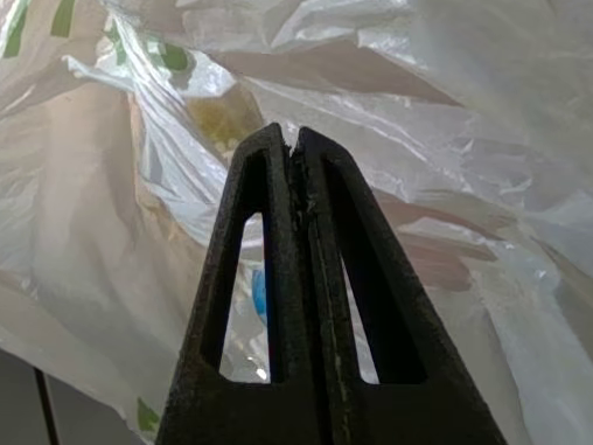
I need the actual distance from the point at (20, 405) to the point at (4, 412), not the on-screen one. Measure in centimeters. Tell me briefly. The point at (4, 412) lies at a distance from the point at (20, 405) of about 2.2 centimeters.
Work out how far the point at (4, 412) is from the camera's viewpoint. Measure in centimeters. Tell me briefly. Along the camera's viewing axis, the point at (4, 412) is 95.7 centimeters out.
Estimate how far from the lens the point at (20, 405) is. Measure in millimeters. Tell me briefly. Along the camera's viewing axis, the point at (20, 405) is 971 millimeters out.
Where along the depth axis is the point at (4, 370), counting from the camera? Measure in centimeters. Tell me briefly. Seen from the camera, the point at (4, 370) lies at a depth of 94.2 centimeters.
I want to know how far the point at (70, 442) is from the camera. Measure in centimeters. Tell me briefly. Looking through the camera, the point at (70, 442) is about 102.9 centimeters away.
